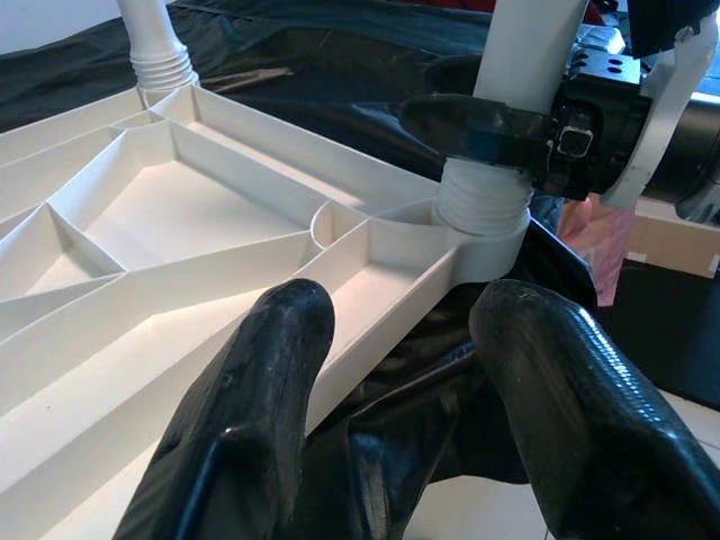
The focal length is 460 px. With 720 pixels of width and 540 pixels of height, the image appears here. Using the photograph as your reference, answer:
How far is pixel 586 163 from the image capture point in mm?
211

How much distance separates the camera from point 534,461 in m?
0.075

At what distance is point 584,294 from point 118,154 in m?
0.335

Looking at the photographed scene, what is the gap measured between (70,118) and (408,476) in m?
0.370

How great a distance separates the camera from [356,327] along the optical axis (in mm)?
234

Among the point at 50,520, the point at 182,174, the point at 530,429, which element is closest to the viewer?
the point at 530,429

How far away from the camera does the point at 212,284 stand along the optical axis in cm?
24.0

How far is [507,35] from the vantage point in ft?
0.641

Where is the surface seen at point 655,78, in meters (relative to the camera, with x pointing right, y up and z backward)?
(0.123, 0.081, -0.192)

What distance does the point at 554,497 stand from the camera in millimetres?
69

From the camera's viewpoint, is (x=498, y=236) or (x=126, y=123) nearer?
(x=498, y=236)

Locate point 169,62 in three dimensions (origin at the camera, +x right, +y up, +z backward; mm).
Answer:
(-168, 179, -389)

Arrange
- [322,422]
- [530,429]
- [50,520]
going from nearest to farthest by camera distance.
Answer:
[530,429] < [50,520] < [322,422]

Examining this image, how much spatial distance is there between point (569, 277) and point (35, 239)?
313mm

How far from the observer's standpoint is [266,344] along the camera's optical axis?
7.0cm

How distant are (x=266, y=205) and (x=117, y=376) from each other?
0.472ft

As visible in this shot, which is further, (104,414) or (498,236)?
(498,236)

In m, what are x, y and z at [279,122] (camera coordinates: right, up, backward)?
(-0.063, 0.109, -0.335)

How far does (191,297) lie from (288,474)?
7.53 inches

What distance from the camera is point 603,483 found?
6.1 cm

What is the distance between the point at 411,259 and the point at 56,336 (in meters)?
0.179

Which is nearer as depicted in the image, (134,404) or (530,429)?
(530,429)

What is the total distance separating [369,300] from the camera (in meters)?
0.247
